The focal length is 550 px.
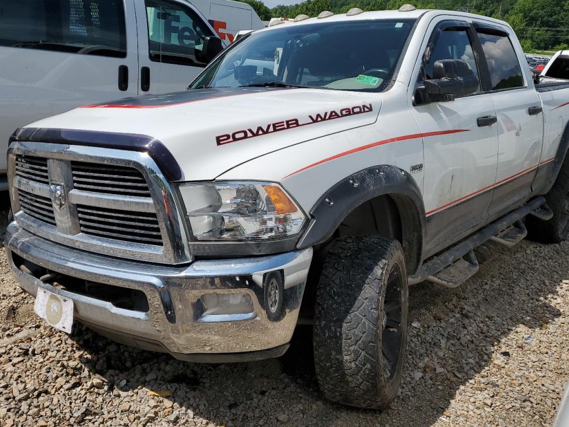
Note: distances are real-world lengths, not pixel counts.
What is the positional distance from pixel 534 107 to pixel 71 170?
3.39 m

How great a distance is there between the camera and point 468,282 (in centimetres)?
412

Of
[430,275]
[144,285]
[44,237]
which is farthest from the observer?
[430,275]

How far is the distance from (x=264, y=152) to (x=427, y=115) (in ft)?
3.83

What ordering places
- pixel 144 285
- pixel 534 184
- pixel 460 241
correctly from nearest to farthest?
1. pixel 144 285
2. pixel 460 241
3. pixel 534 184

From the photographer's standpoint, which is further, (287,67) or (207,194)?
(287,67)

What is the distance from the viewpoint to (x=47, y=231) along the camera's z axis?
94.6 inches

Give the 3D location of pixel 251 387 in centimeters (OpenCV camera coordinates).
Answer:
(-16, 85, 266)

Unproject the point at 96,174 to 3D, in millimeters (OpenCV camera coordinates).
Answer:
(-750, -156, 2170)

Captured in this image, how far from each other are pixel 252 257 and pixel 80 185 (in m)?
0.80

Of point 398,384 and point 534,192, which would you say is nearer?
point 398,384

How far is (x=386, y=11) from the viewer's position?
343 centimetres

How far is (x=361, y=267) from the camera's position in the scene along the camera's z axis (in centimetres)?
235

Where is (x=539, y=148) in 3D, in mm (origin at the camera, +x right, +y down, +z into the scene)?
(1978, -504, 4277)

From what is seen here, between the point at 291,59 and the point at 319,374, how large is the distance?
194 cm

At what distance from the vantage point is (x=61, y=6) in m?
4.77

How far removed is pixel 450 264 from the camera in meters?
3.39

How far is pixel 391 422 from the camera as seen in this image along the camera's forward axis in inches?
97.6

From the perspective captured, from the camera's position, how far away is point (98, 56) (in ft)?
16.5

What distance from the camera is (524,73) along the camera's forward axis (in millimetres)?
4275

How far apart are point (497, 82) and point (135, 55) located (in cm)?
333

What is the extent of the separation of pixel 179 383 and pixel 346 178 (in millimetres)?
1299

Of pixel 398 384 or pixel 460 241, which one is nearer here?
pixel 398 384
